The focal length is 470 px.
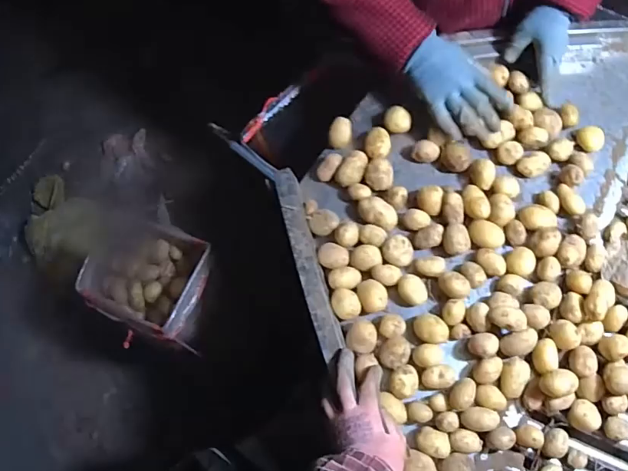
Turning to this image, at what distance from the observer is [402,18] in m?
0.604

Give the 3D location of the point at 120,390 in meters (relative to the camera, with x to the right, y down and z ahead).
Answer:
(-0.673, 0.499, 1.425)

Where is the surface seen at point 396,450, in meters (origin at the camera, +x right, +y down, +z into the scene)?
(0.079, 0.237, 0.477)

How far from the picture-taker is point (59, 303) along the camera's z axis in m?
1.503

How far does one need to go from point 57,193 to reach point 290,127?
1093mm

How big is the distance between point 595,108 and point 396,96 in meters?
0.338

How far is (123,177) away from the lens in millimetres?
1546

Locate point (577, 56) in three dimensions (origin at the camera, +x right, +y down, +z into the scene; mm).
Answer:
(445, -320, 688)

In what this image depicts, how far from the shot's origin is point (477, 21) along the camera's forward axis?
667 mm

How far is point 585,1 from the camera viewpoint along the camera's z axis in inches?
21.89

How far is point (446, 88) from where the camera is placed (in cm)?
62.8

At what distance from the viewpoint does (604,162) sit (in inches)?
24.03

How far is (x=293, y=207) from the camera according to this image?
2.124 feet

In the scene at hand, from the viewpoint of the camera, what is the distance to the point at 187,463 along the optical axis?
26.54 inches
